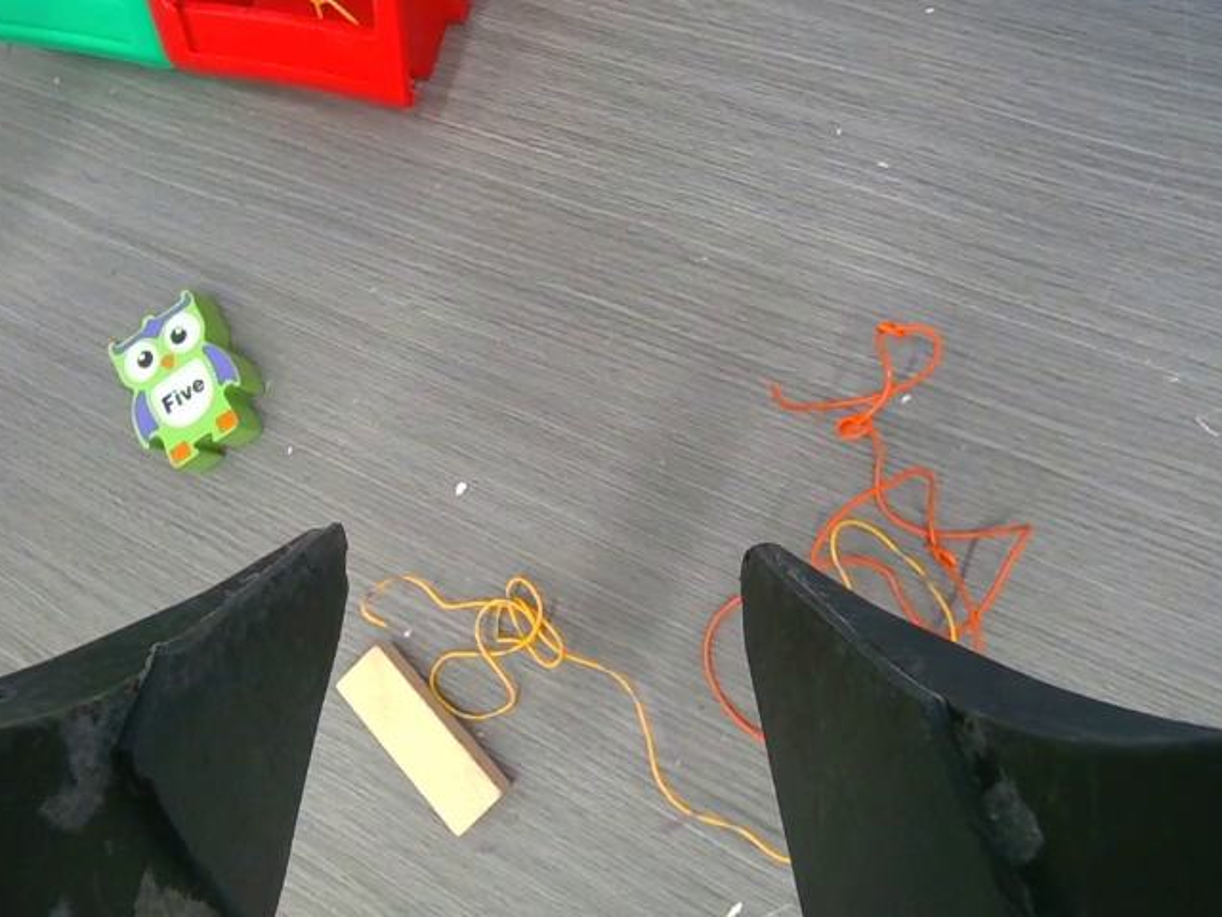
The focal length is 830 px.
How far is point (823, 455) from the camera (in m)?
0.305
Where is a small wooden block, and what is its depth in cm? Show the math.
Pixel: (436, 753)
Opposite edges: (358, 661), (484, 810)
Span in the image = √((484 − 358)² + (810 − 661)²) = 195 px
True span ≈ 7.4 cm
Distance = focal length × true span / span in the image = 830 × 7.4 / 195 = 31.5 cm
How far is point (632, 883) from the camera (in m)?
0.302
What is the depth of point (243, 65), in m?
0.351
